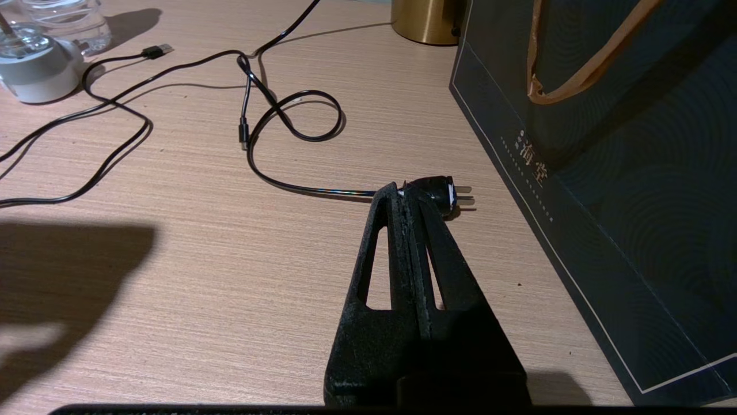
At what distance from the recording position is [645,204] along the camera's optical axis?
0.186 meters

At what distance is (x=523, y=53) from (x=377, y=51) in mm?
231

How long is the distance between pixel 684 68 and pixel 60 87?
0.516 m

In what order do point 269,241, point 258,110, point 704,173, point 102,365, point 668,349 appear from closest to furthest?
point 704,173
point 668,349
point 102,365
point 269,241
point 258,110

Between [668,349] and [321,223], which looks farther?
[321,223]

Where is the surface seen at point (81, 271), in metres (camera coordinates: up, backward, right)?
(-0.044, -0.261, -0.205)

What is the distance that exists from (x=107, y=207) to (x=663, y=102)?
37.5 centimetres

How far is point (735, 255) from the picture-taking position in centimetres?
14.8

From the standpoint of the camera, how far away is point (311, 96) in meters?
0.402

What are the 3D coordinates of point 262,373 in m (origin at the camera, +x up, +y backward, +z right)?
(-0.097, -0.219, -0.064)

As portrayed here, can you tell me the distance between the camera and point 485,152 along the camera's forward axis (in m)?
0.348

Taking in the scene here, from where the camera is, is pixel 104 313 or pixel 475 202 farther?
pixel 475 202

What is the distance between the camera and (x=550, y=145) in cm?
25.3

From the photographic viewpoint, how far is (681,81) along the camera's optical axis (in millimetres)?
158

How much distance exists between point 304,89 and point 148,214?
0.680 feet

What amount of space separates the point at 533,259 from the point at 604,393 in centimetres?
9.5

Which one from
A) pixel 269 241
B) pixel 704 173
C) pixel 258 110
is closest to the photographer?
pixel 704 173

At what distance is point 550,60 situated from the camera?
0.237 meters

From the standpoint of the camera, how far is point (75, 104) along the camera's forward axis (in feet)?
1.265

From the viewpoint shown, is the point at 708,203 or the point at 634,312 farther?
the point at 634,312

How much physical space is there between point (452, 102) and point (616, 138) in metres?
0.216

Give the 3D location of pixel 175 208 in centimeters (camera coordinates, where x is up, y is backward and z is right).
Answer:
(0.1, -29.8, -15.7)

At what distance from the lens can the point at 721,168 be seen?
0.486 feet
